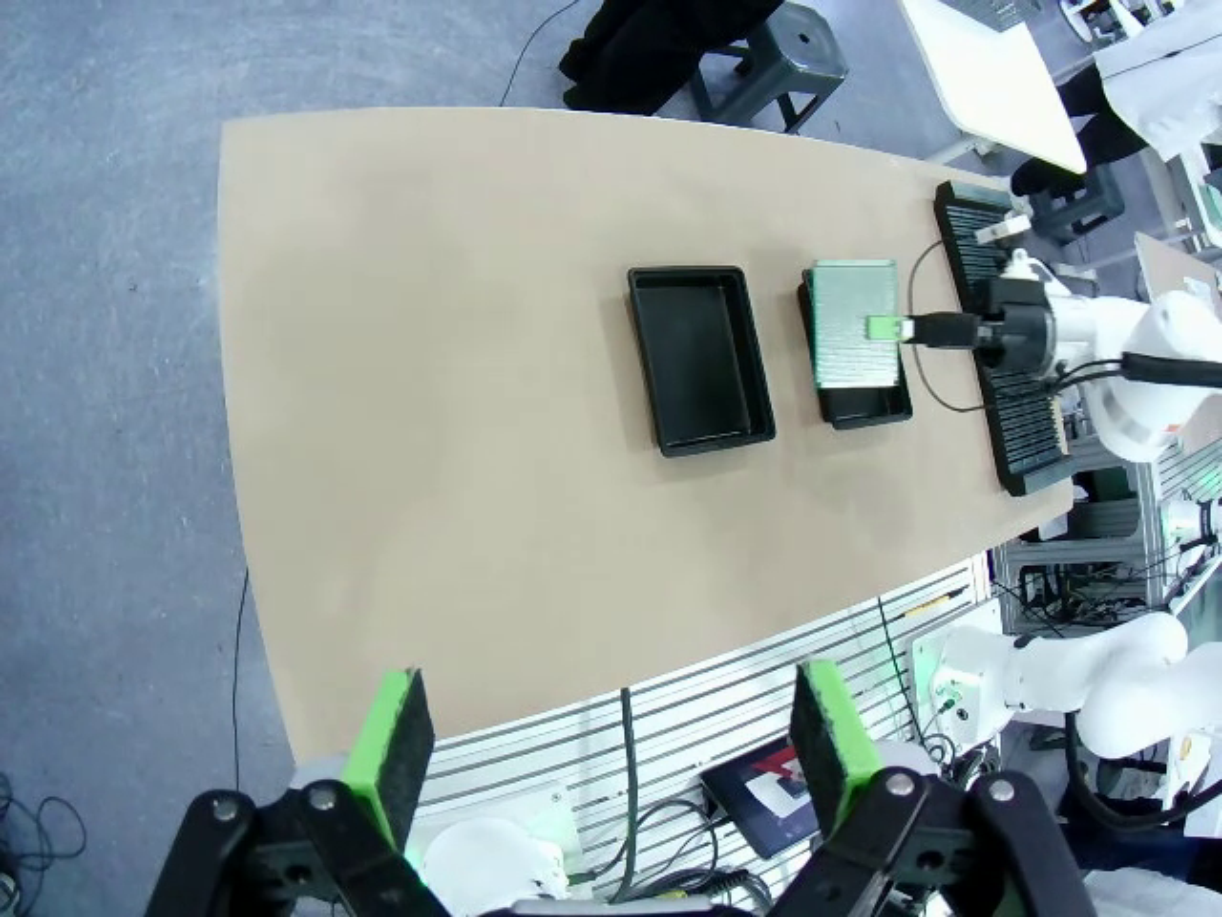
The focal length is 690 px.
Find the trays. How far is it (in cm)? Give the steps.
Position in the image: (701, 360)
Edges: (683, 266), (718, 450)
Apparent span = √((718 − 683)² + (450 − 266)²) = 187 px
Physical span ≈ 19.1 cm
Depth = focal length × physical span / apparent span = 690 × 19.1 / 187 = 70.5 cm
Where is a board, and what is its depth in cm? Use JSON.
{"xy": [848, 308], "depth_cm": 60.1}
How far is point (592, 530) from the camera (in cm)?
64.1
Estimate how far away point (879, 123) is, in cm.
225.6
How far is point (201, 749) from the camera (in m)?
1.169
